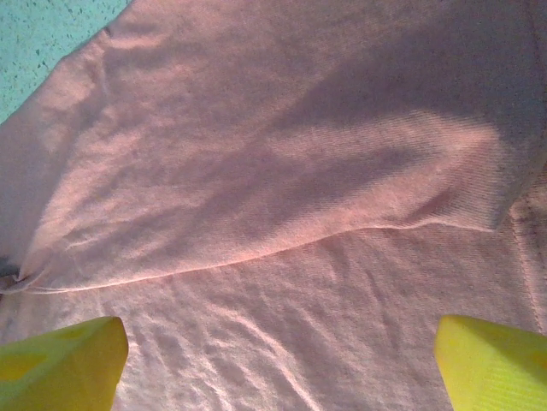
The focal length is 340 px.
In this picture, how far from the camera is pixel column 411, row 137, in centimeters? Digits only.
12.4

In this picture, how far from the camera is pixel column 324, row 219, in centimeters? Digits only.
14.5

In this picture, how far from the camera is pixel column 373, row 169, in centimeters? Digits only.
13.4

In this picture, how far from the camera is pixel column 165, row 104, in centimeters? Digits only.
17.8

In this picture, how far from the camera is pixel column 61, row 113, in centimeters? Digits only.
22.7

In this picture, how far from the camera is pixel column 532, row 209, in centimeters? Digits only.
11.1

